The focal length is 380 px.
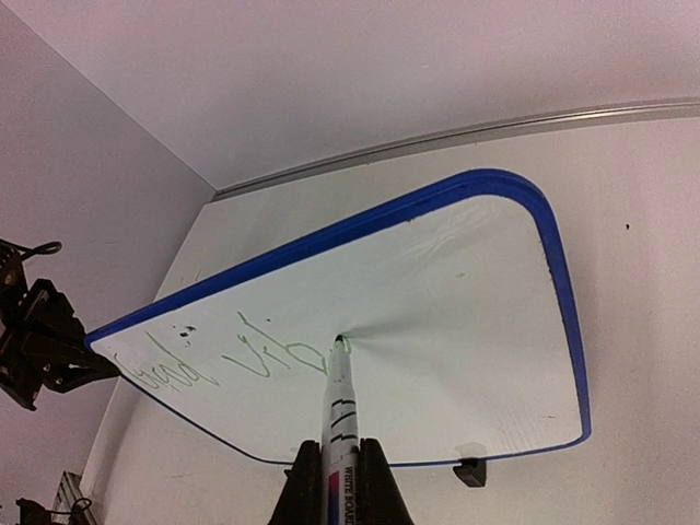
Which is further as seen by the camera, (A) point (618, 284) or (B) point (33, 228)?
(B) point (33, 228)

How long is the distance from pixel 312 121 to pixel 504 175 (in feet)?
1.77

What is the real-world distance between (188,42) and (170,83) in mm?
122

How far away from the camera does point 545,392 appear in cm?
15.1

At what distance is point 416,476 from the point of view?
0.246 ft

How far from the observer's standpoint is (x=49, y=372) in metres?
0.23

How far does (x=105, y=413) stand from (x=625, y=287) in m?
0.87

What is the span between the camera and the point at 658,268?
23.0cm

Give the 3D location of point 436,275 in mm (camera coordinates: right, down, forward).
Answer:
(29, 4, 113)

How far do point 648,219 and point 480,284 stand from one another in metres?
0.27

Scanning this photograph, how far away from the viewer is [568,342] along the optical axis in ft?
0.40

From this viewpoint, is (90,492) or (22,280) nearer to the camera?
(22,280)

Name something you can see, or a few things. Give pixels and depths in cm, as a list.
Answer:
- white marker pen (340, 420): 9.4 cm
- writing (257, 354): 17.4 cm
- board (459, 317): 12.6 cm

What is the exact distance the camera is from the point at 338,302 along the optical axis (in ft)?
0.44

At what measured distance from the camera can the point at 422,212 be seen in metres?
0.10

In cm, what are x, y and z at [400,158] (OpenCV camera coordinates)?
(8.1, -14.5, 50.0)

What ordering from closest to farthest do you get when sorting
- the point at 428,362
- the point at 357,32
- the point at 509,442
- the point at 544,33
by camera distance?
the point at 428,362, the point at 509,442, the point at 544,33, the point at 357,32

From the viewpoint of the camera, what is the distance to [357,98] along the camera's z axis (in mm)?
504
